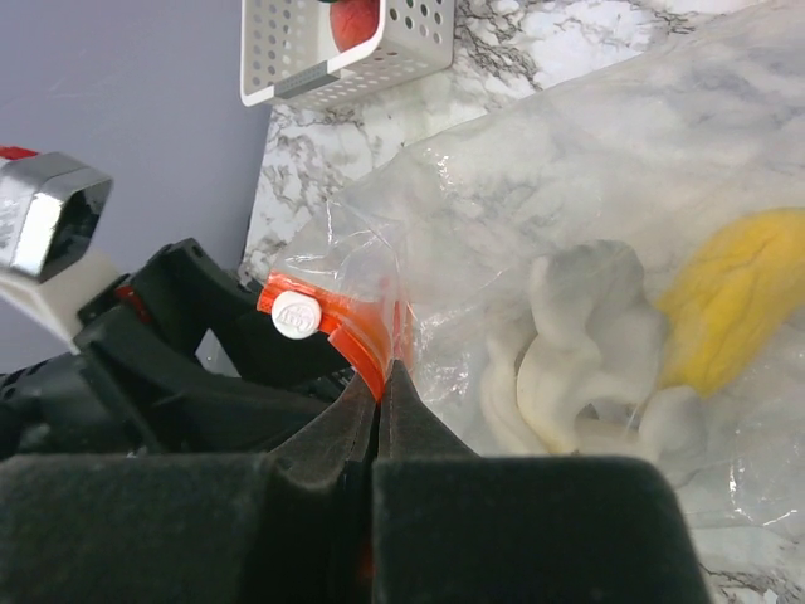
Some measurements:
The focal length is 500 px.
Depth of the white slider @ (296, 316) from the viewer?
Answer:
Around 152 mm
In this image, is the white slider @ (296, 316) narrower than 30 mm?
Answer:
Yes
